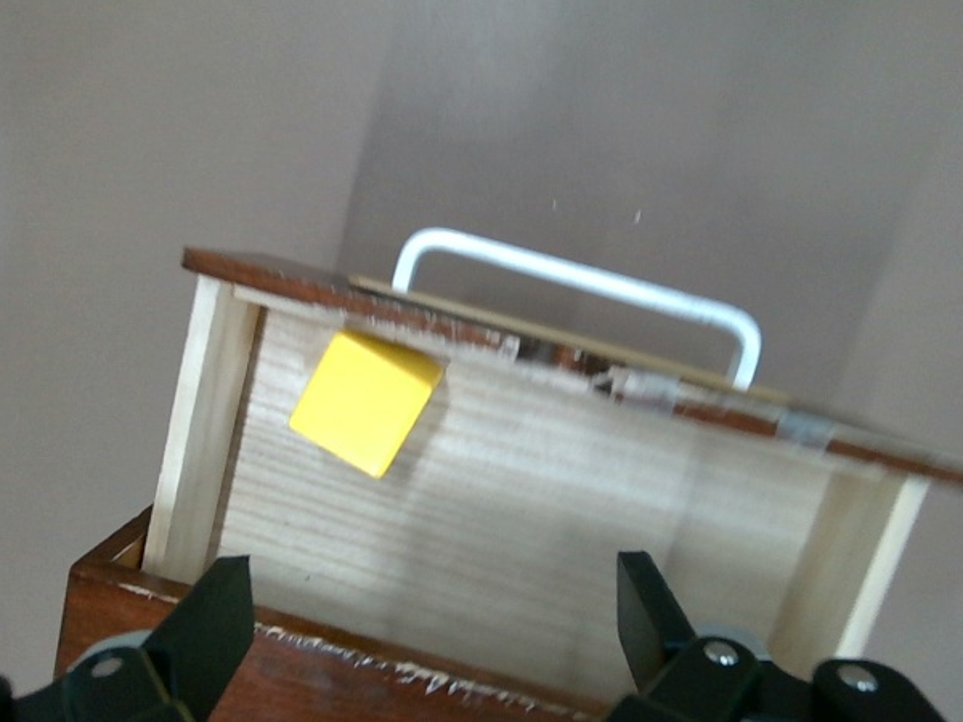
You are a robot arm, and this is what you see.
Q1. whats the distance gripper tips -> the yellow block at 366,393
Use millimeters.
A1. ~117 mm.

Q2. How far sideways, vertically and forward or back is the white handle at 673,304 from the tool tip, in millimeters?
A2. 100 mm to the right, 62 mm up, 120 mm forward.

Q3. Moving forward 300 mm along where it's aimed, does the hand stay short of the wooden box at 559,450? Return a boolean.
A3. False

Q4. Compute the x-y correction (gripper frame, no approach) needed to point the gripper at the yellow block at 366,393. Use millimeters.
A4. 35 mm to the left, 24 mm up.

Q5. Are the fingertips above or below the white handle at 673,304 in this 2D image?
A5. Below.

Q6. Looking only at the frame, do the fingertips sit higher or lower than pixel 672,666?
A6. Higher.

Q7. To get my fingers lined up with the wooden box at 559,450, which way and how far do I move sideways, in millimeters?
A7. 55 mm to the right.

